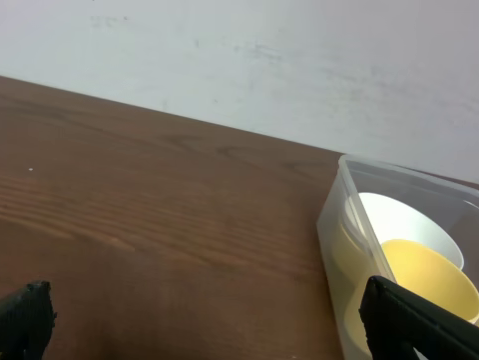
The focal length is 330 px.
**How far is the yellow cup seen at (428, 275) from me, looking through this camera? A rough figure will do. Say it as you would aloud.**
Twenty-seven centimetres

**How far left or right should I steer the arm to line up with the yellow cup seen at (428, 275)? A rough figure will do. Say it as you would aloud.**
Nineteen centimetres to the right

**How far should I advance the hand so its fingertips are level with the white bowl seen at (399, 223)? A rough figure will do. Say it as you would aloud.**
Twenty-four centimetres

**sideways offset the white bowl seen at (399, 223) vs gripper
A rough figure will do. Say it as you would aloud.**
Twenty-three centimetres to the right

